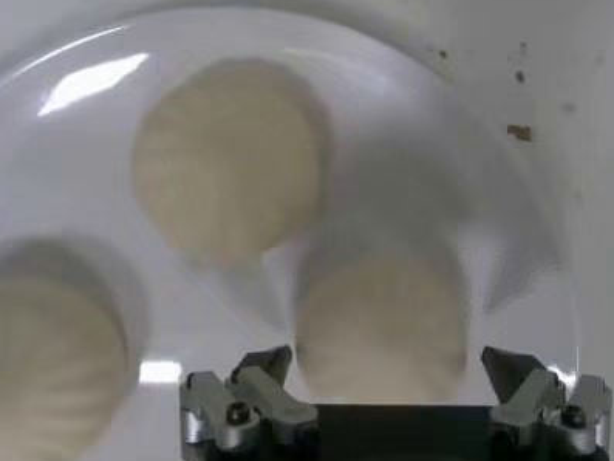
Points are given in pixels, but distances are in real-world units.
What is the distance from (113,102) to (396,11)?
0.454 feet

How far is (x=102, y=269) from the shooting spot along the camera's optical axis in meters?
0.24

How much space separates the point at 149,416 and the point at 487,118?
0.697 ft

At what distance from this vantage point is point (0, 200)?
0.23 m

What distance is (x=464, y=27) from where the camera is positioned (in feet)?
0.81

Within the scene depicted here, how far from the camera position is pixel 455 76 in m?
0.25

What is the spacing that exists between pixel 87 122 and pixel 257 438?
157mm

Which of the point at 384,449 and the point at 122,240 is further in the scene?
the point at 122,240

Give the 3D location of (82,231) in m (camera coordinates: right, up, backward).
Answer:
(-0.098, 0.000, -0.235)

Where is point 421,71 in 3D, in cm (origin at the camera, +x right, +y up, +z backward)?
(5.5, 7.5, -23.6)

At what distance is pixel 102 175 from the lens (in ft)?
0.77

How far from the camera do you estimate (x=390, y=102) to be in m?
0.23

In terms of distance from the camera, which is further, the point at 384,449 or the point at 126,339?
the point at 126,339

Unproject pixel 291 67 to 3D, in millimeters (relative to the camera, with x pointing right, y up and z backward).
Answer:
(-6, 73, -229)

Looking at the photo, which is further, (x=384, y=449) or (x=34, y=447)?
(x=34, y=447)

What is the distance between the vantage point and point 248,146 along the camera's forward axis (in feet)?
0.77

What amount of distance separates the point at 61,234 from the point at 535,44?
0.804ft

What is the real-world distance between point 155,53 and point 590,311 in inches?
9.48

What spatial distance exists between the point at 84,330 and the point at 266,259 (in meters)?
0.08

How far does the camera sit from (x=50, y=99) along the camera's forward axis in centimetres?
22.7

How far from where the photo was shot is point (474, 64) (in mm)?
248
